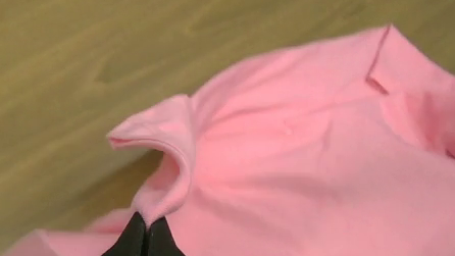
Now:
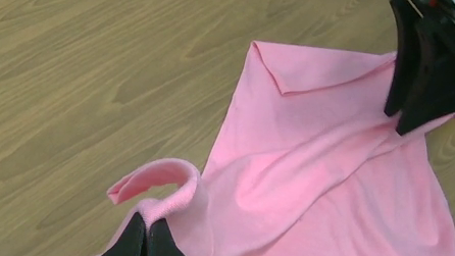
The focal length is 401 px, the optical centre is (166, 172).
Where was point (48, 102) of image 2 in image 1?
[14, 73]
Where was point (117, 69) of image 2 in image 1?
[105, 37]
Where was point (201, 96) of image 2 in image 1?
[203, 83]
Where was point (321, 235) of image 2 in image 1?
out of view
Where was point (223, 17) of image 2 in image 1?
out of view
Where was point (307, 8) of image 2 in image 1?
out of view
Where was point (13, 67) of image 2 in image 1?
out of view
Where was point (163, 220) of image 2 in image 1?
on the gripper
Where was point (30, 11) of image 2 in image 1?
out of view
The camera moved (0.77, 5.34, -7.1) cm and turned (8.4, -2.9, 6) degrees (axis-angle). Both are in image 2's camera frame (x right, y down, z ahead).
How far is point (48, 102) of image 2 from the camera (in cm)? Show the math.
Match in image 1: (14, 73)
Lens distortion: small
Without the rotation = (14, 73) rotated by (-8.4, 2.9, -6) degrees = (34, 149)
Shift in y = 149 − 102 = 47 px
Pixels from centre = 149 − 172 = -23 px
Depth = (focal length × move down − pixels from centre × move ahead) / shift = (401 × 5.34 − (-23) × (-7.1)) / 47 = (2141.34 − 163.3) / 47 = 1978.04 / 47 = 42.1 cm
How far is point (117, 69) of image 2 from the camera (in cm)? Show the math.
Match in image 1: (105, 37)
Lens distortion: small
Without the rotation = (105, 37) rotated by (-8.4, 2.9, -6) degrees = (117, 106)
Shift in y = 106 − 69 = 37 px
Pixels from centre = 106 − 172 = -66 px
Depth = (focal length × move down − pixels from centre × move ahead) / shift = (401 × 5.34 − (-66) × (-7.1)) / 37 = (2141.34 − 468.6) / 37 = 1672.74 / 37 = 45.2 cm
